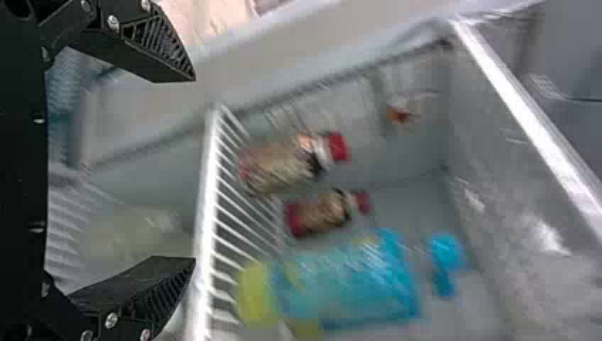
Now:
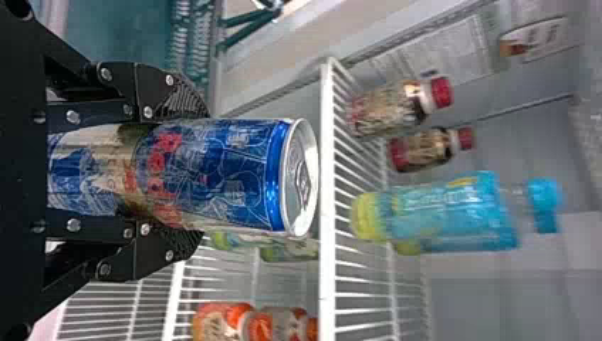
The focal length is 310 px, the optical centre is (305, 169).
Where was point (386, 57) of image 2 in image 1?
[280, 111]
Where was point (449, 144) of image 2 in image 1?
[347, 207]
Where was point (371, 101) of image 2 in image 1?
[264, 153]
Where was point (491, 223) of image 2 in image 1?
[401, 292]
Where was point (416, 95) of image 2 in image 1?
[314, 150]
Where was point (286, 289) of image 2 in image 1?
out of view
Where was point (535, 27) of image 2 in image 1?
[416, 98]
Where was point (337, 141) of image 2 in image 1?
[223, 197]
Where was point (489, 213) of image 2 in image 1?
[398, 280]
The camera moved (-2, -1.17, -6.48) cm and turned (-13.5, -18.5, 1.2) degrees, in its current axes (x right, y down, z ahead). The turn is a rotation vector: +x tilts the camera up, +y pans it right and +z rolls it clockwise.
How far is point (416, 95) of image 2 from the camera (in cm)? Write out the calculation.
Match in image 1: (314, 150)
Lens distortion: small
Corrected for the turn = (314, 150) rotated by (13.5, 18.5, -1.2) degrees = (421, 68)
Parallax in y = 68 - 95 = -27 px
Pixels from centre = 68 - 169 = -101 px
Depth = (focal length * move down - pixels from centre * move ahead) / parallax = (310 * (-1.17) - (-101) * (-6.48)) / (-27) = (-362.7 - 654.48) / (-27) = -1017.18 / (-27) = 37.7 cm
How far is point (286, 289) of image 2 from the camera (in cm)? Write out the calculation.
Match in image 1: out of view, so can't triangulate
Depth ~ 70.5 cm
